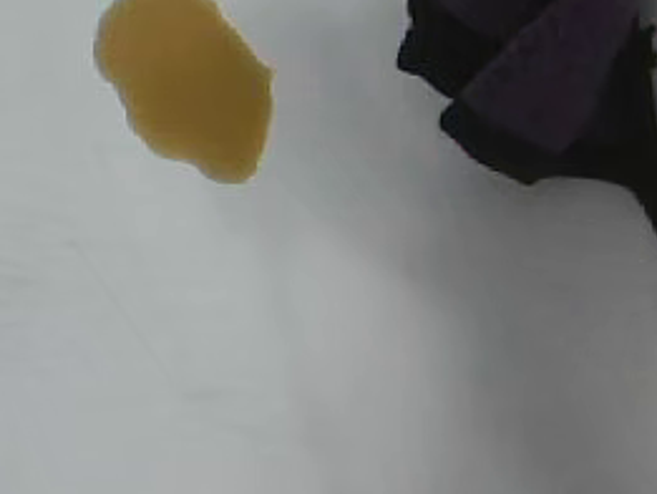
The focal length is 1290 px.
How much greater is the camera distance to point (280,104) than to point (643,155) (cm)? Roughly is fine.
6 centimeters
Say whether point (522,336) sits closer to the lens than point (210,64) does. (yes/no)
Yes
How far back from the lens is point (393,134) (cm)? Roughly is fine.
33 centimeters
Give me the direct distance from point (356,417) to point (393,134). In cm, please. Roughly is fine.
8 centimeters
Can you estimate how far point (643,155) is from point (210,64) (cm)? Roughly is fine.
13 centimeters
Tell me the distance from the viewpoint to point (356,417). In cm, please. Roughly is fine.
34 centimeters
